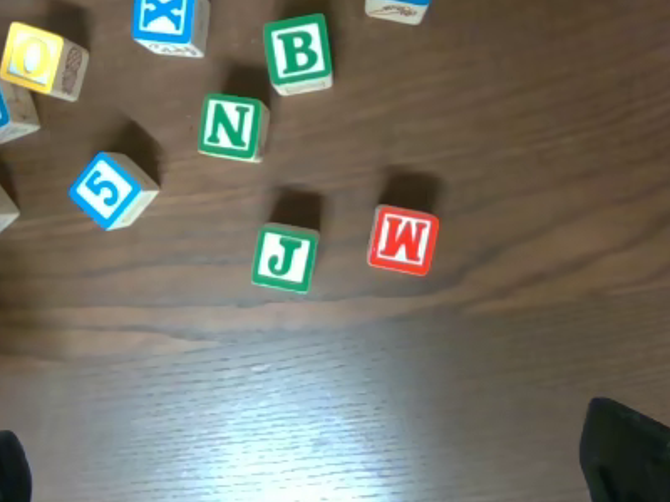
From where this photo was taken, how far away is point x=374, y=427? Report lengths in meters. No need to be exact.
Somewhere near 0.32 meters.
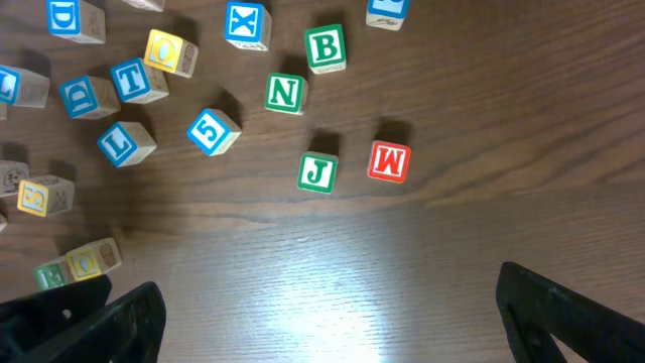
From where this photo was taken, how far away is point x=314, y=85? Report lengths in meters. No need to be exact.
Somewhere near 0.29 meters.
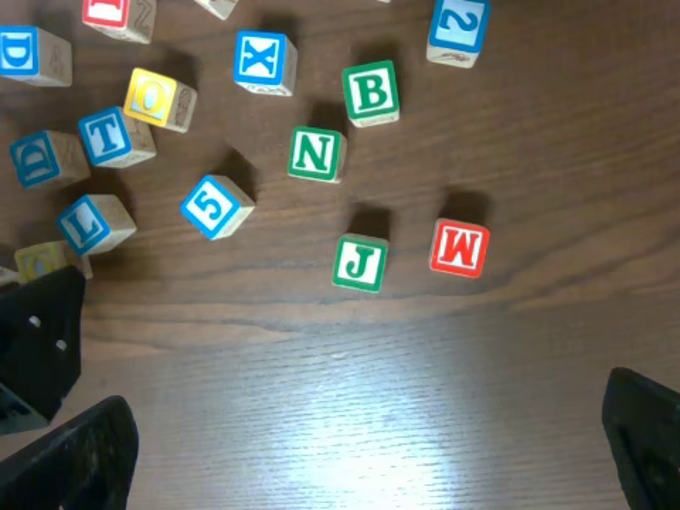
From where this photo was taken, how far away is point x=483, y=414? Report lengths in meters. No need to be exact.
Somewhere near 0.31 meters.
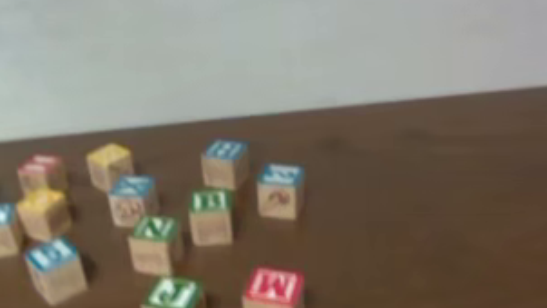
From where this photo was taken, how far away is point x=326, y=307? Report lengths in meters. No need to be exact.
Somewhere near 0.37 meters.
